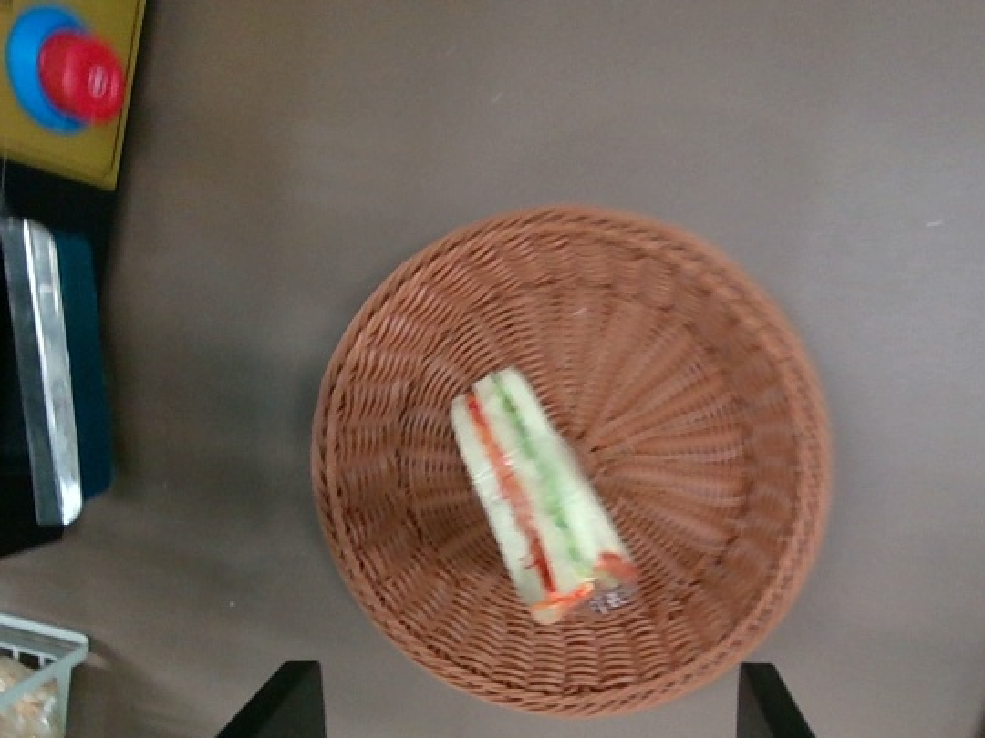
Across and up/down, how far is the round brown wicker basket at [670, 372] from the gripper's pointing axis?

Right by 6.2 centimetres, up by 5.2 centimetres.

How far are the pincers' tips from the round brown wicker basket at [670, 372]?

28.5 centimetres.

